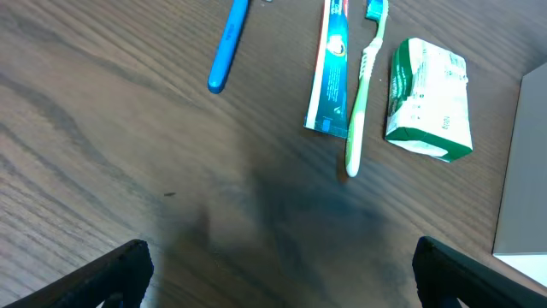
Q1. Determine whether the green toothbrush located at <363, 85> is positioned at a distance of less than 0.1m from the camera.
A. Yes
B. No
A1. B. No

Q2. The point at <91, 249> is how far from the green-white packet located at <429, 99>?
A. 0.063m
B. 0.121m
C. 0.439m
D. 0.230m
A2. D. 0.230m

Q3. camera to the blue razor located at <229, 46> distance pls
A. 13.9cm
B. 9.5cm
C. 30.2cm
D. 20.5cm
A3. D. 20.5cm

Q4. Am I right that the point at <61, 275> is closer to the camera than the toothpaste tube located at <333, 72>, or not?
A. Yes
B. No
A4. A. Yes

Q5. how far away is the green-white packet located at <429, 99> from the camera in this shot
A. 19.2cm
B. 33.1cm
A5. A. 19.2cm

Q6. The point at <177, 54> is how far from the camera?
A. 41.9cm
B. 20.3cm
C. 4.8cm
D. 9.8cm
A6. B. 20.3cm

